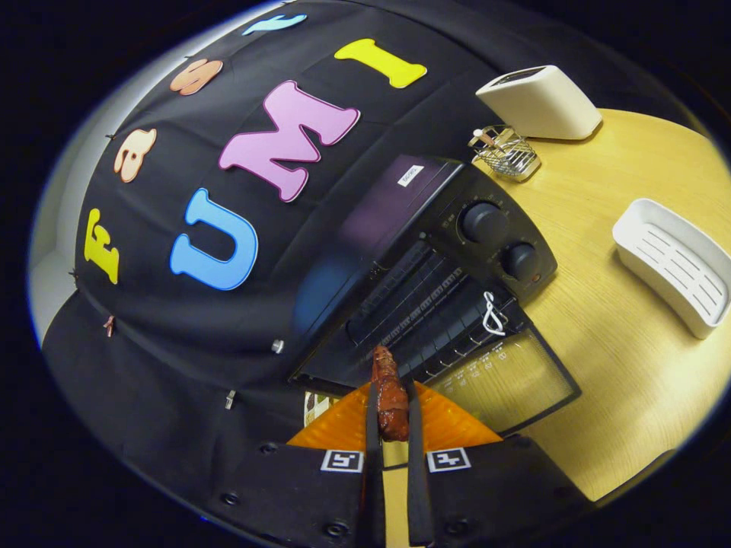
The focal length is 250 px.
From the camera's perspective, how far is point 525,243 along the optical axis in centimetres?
18.4

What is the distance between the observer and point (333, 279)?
25.2 centimetres

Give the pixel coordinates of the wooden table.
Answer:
(627, 365)

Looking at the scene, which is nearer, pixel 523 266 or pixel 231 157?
pixel 523 266

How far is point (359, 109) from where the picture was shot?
56.2cm

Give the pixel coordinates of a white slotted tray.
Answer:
(681, 266)

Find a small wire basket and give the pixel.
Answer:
[505, 151]

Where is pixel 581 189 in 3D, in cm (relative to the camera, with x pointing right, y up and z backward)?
(29.5, 14.2, -23.0)

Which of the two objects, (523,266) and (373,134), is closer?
(523,266)

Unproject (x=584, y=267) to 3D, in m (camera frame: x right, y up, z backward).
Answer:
(0.237, 0.012, -0.195)

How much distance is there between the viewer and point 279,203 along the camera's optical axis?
0.676 meters

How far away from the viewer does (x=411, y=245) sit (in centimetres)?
17.7

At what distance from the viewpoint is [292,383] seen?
0.858 ft

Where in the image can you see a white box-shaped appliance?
[542, 103]

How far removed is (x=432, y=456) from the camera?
0.056 metres

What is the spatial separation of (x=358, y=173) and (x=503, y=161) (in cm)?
41.0

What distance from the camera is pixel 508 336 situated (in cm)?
24.4

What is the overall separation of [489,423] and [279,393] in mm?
897

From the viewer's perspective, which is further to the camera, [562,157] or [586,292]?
[562,157]

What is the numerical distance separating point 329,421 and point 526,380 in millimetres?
210

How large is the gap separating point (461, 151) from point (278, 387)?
1161 mm
